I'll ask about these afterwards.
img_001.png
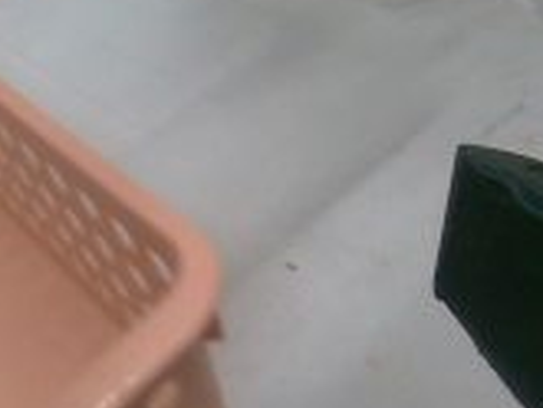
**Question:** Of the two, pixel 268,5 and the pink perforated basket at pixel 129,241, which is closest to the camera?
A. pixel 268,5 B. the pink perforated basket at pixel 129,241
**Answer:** B.

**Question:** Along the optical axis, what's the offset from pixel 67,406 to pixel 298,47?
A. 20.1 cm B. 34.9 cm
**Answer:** A.

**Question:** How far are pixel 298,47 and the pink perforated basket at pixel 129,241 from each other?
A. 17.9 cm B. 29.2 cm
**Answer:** A.

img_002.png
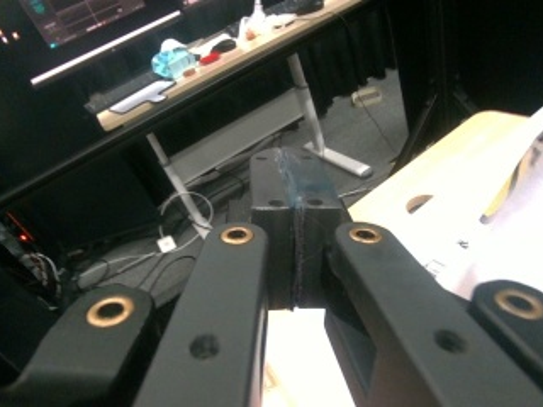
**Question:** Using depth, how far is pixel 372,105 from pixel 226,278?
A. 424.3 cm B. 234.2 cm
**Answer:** B.

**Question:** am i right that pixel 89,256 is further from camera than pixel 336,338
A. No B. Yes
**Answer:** B.

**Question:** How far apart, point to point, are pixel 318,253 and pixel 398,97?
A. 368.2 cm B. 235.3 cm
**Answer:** B.

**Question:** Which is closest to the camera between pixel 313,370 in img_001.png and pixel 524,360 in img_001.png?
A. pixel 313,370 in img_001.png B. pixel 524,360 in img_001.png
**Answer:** B.

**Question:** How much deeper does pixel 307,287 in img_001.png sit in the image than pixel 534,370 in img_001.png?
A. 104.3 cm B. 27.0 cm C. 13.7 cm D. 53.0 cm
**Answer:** C.

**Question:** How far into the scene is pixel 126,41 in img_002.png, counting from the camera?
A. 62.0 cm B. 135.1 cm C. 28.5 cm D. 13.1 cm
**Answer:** B.

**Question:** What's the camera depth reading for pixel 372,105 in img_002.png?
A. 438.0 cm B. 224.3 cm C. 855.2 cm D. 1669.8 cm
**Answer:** B.

